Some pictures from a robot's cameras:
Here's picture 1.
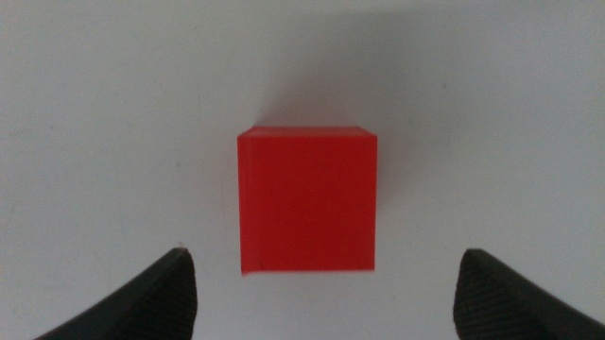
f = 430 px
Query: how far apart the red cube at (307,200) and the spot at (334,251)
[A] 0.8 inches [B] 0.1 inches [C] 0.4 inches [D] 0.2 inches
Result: A
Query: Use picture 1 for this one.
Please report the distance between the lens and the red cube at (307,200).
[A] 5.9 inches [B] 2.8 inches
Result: A
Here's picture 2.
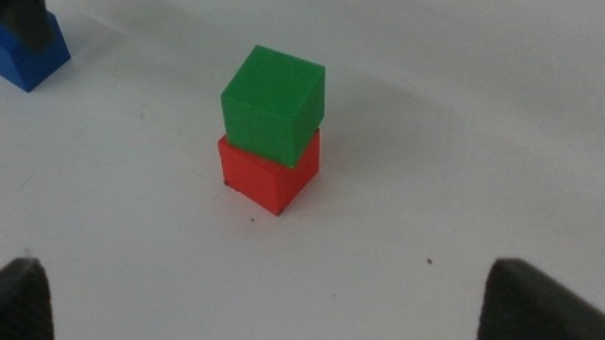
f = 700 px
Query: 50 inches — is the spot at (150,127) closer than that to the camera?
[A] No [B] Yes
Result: B
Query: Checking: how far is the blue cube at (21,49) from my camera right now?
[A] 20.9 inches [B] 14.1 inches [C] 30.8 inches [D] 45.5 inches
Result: A
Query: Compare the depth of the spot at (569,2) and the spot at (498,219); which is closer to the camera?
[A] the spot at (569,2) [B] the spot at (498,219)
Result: B
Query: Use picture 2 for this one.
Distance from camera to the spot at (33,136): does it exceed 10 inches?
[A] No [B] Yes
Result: B
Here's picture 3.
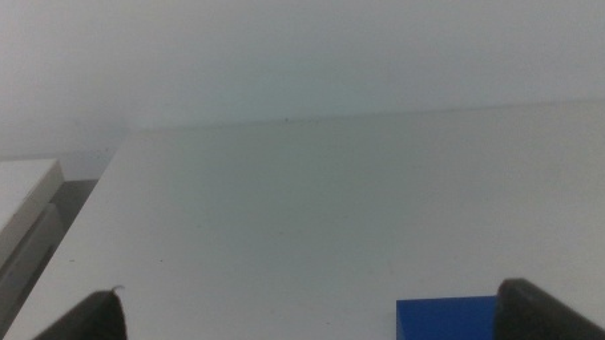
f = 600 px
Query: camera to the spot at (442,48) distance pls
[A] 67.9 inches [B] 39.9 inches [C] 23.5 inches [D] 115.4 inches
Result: C
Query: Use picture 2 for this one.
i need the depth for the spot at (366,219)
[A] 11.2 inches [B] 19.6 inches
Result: B
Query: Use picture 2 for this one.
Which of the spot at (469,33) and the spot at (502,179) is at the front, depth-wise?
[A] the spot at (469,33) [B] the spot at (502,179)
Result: B
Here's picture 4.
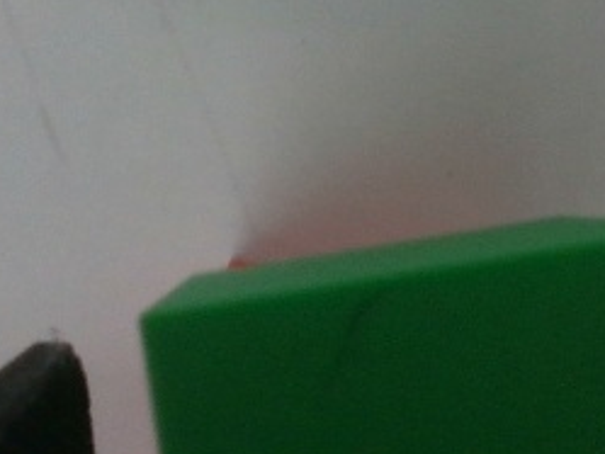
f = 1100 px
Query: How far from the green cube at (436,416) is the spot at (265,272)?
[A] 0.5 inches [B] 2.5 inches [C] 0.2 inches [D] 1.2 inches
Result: B
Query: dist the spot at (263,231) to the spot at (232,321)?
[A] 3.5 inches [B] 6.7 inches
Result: A
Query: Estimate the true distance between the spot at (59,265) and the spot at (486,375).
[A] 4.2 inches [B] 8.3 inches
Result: A
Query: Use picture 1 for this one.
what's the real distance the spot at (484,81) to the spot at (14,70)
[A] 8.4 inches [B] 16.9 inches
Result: A
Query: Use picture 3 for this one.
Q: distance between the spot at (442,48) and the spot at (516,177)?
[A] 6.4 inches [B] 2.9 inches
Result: A
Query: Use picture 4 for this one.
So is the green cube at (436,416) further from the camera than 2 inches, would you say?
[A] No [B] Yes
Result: B
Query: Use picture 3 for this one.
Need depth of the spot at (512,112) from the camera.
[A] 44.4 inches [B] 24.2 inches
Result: B
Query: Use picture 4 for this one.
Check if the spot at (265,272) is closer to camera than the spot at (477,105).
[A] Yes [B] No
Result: A
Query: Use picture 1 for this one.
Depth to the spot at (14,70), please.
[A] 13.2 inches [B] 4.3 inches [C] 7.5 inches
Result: C
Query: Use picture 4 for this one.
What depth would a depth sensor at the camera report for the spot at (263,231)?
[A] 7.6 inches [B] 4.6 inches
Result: A
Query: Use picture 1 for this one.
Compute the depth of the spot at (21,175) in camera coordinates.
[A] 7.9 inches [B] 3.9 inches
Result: A
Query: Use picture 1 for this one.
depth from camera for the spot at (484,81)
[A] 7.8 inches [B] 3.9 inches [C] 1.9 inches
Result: A
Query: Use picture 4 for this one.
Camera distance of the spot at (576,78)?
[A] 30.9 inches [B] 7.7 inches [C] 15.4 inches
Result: B
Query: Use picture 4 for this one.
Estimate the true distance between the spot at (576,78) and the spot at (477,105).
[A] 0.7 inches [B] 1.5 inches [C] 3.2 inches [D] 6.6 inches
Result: A
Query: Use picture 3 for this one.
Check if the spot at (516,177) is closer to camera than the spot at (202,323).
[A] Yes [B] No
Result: B
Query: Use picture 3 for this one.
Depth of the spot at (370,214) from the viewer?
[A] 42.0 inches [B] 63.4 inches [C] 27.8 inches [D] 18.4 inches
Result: D
